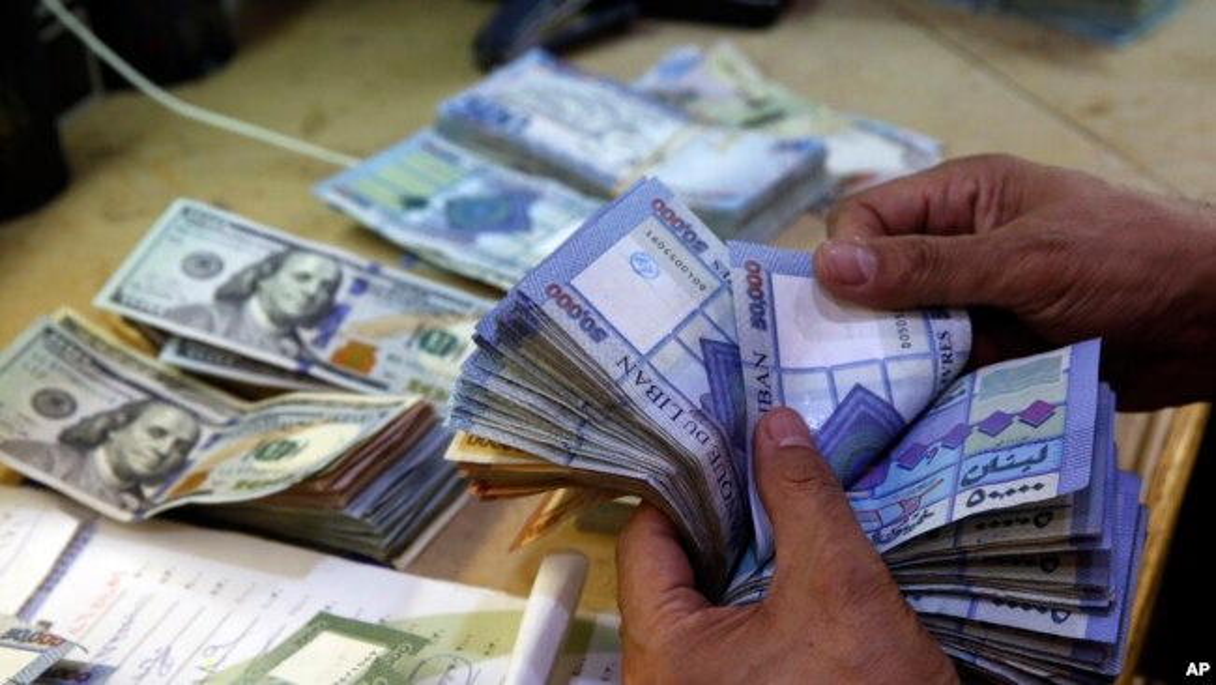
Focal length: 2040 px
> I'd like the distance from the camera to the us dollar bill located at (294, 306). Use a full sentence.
The estimated depth of the us dollar bill located at (294, 306) from the camera is 773 mm.
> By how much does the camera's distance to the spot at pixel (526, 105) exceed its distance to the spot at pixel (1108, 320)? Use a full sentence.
Relative to the spot at pixel (1108, 320), the spot at pixel (526, 105) is further back by 198 mm.
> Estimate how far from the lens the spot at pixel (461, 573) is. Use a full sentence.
In camera coordinates, the spot at pixel (461, 573) has a depth of 683 mm.
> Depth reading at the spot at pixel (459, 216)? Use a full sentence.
From the lens, the spot at pixel (459, 216) is about 840 mm away.
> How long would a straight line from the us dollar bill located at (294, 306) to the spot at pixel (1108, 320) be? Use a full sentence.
Measured in 3D, the distance from the us dollar bill located at (294, 306) to the spot at pixel (1108, 320) is 299 mm.
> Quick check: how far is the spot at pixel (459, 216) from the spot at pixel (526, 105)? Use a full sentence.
The vector from the spot at pixel (459, 216) to the spot at pixel (526, 105) has a length of 78 mm.
